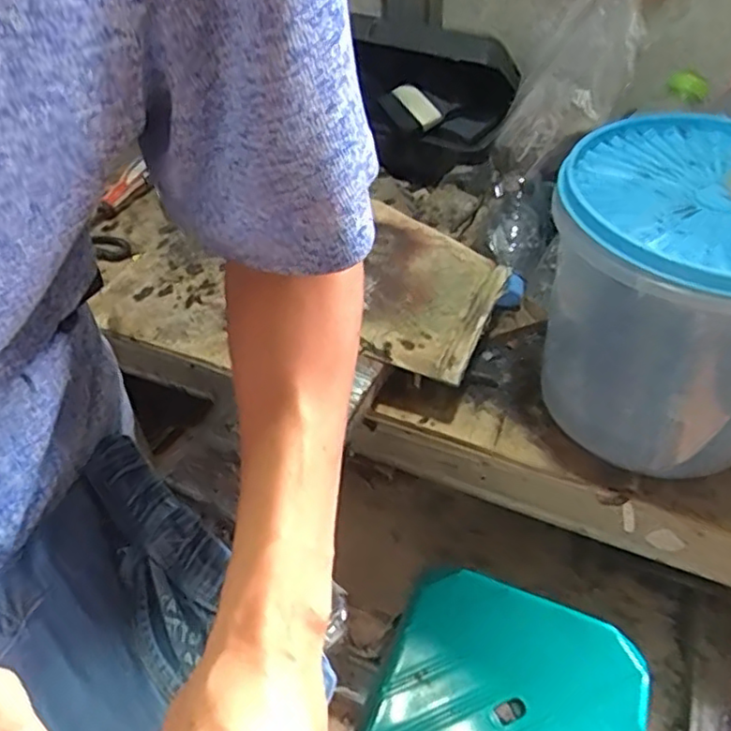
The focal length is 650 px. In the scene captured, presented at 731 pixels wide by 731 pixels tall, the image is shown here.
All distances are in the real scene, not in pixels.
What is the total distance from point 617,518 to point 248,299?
34.4cm

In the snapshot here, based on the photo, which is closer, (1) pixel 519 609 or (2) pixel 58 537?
(2) pixel 58 537

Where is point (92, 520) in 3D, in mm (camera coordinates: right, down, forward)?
(-167, 94, 395)

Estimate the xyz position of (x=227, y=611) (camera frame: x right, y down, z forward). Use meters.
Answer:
(-0.069, 0.121, 0.324)

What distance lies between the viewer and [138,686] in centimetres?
34.8

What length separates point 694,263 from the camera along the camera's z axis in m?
0.36

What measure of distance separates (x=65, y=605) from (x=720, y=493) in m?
0.45

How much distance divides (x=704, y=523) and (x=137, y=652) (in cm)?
39.6

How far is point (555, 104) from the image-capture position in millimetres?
664

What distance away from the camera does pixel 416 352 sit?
20.67 inches

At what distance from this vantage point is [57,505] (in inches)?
15.52

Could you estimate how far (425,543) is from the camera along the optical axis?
1.37m

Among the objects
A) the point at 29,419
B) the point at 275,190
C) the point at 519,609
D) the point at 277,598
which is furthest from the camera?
the point at 519,609

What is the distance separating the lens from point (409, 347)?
0.53m

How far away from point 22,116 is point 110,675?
289 mm

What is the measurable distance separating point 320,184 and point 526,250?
0.40 metres

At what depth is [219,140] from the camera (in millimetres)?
280

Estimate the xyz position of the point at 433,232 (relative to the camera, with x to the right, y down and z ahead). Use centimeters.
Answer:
(6.4, -12.5, 61.6)

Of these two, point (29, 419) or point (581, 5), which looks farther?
point (581, 5)

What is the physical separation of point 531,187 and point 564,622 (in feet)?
1.67

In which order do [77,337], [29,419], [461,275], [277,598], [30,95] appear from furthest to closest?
[461,275], [77,337], [29,419], [277,598], [30,95]

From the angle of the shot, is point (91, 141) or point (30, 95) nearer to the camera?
point (30, 95)

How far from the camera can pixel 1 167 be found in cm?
21.0
